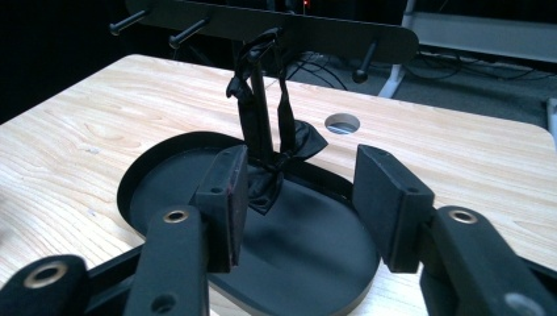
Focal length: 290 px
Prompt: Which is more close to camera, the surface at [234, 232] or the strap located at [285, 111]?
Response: the surface at [234, 232]

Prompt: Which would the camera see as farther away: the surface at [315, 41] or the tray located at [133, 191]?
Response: the tray located at [133, 191]

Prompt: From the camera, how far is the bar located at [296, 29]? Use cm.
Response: roughly 19.7 centimetres

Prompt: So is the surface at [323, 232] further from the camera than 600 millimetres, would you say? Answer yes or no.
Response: no

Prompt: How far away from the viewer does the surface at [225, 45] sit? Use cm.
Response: roughly 171.5 centimetres

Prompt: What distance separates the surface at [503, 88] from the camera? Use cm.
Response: roughly 151.8 centimetres

